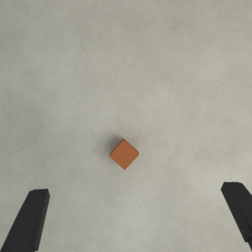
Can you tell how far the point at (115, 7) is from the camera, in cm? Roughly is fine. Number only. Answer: 25
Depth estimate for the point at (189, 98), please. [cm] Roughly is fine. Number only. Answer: 25
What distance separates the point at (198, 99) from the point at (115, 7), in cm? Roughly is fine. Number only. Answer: 14
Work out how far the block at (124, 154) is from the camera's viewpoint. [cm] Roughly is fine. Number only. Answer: 23
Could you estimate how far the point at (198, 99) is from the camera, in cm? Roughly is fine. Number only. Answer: 25
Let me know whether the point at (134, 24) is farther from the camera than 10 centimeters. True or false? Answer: True.
